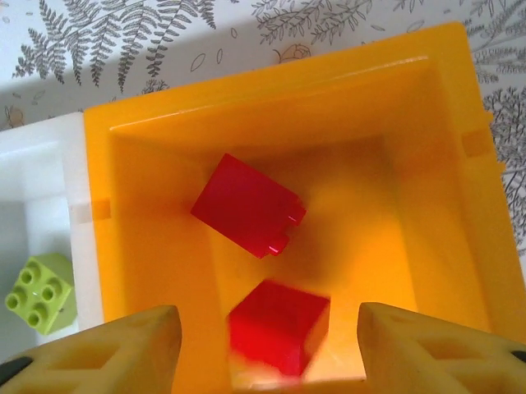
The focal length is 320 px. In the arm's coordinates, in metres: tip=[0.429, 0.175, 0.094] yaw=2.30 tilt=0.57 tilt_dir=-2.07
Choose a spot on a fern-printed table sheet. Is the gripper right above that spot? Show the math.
Fern-printed table sheet: at (76, 55)
Where the gripper would land: (289, 291)
Gap right in the image ≈ -0.137 m
Gap up in the image ≈ 0.137 m
Image right, in the arm's axes = (cos(yaw), sin(yaw)) = (cos(2.30), sin(2.30)) = (-0.666, 0.746)
Image up, in the arm's axes = (-sin(yaw), cos(yaw)) = (-0.746, -0.666)
Move = gap right * image right + gap up * image up = -0.137 * (-0.666, 0.746) + 0.137 * (-0.746, -0.666) = (-0.011, -0.193) m
Target = tip + move = (0.429, 0.175) + (-0.011, -0.193) = (0.418, -0.018) m
Length of the move = sqrt((-0.011)^2 + (-0.193)^2) = 0.193 m
Lined up (within 0.02 m)? 0.193 >= 0.02, so no
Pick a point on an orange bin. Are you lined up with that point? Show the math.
Orange bin: at (373, 130)
Where the gripper would land: (289, 291)
Gap right in the image ≈ 0.039 m
Gap up in the image ≈ 0.071 m
Image right, in the arm's axes = (cos(yaw), sin(yaw)) = (cos(2.30), sin(2.30)) = (-0.666, 0.746)
Image up, in the arm's axes = (-sin(yaw), cos(yaw)) = (-0.746, -0.666)
Move = gap right * image right + gap up * image up = 0.039 * (-0.666, 0.746) + 0.071 * (-0.746, -0.666) = (-0.079, -0.018) m
Target = tip + move = (0.429, 0.175) + (-0.079, -0.018) = (0.350, 0.157) m
Length of the move = sqrt((-0.079)^2 + (-0.018)^2) = 0.081 m
Lined up (within 0.02 m)? 0.081 >= 0.02, so no
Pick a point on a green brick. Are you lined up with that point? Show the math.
Green brick: at (41, 297)
Where the gripper would land: (289, 291)
Gap right in the image ≈ -0.133 m
Gap up in the image ≈ -0.008 m
Image right, in the arm's axes = (cos(yaw), sin(yaw)) = (cos(2.30), sin(2.30)) = (-0.666, 0.746)
Image up, in the arm's axes = (-sin(yaw), cos(yaw)) = (-0.746, -0.666)
Move = gap right * image right + gap up * image up = -0.133 * (-0.666, 0.746) + (-0.008) * (-0.746, -0.666) = (0.095, -0.094) m
Target = tip + move = (0.429, 0.175) + (0.095, -0.094) = (0.524, 0.081) m
Length of the move = sqrt(0.095^2 + (-0.094)^2) = 0.134 m
Lined up (within 0.02 m)? 0.134 >= 0.02, so no
